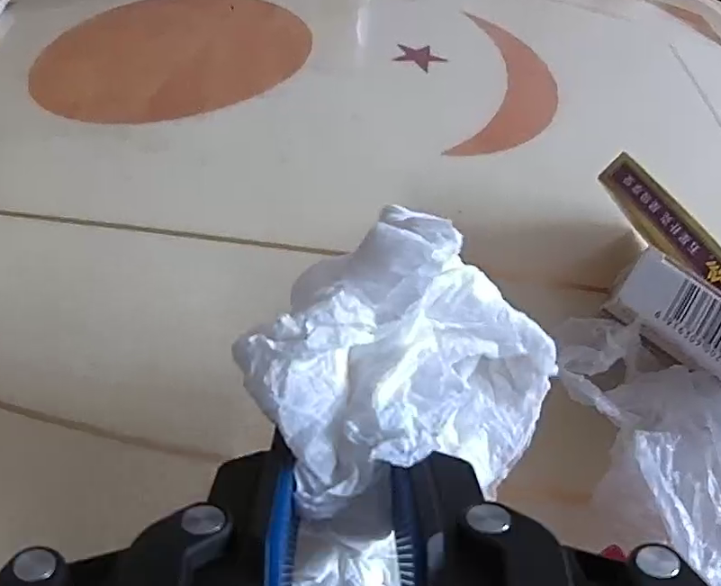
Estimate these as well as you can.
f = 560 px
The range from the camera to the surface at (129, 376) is 202 millimeters.
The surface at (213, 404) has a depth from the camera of 199 millimeters.
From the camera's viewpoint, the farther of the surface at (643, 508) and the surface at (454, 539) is the surface at (643, 508).
